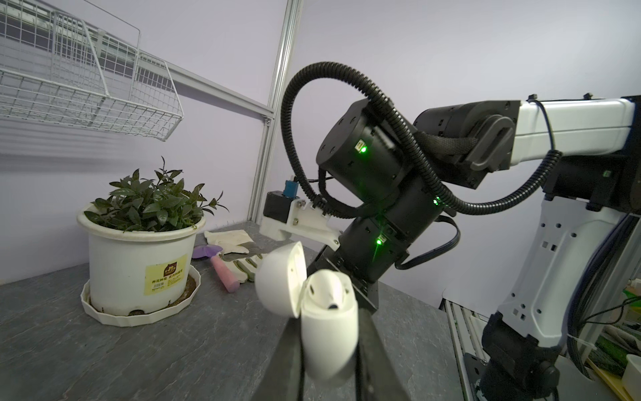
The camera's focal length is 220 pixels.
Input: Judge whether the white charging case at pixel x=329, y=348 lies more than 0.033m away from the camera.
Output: Yep
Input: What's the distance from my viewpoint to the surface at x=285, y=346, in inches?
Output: 2.9in
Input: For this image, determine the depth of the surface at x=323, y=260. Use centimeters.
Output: 19.7cm
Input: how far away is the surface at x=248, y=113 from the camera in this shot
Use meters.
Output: 0.762m
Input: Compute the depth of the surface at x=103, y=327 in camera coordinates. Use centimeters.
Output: 32.9cm
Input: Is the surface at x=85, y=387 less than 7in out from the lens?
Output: Nope
